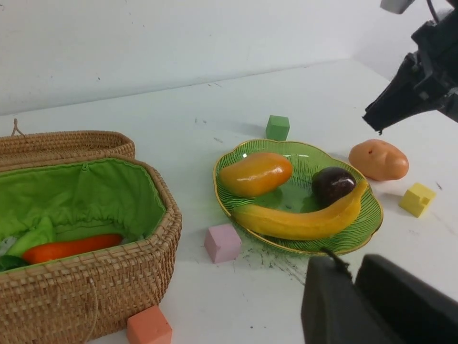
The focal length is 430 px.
depth at the potato at 378,159 (inches): 27.2
gripper opening for the potato at 378,159 (inches): 2.4
the green plate vs the long yellow toy banana closest: long yellow toy banana
